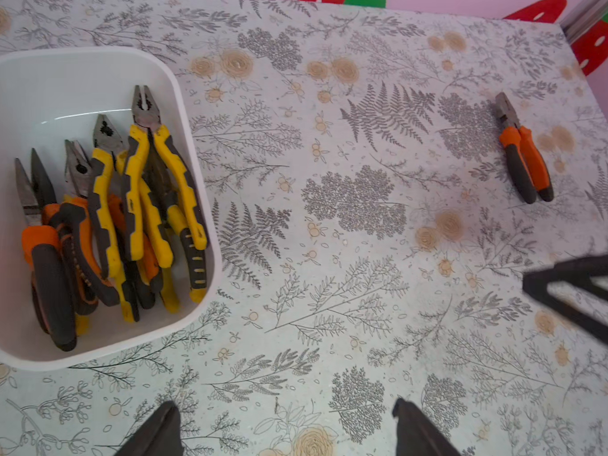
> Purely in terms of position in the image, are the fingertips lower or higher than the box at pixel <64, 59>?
lower
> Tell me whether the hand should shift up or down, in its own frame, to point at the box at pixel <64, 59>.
up
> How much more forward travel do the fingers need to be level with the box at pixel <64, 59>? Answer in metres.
approximately 0.236 metres
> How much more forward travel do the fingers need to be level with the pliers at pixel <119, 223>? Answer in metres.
approximately 0.166 metres
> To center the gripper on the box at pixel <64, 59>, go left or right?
left
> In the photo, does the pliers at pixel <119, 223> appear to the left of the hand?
yes
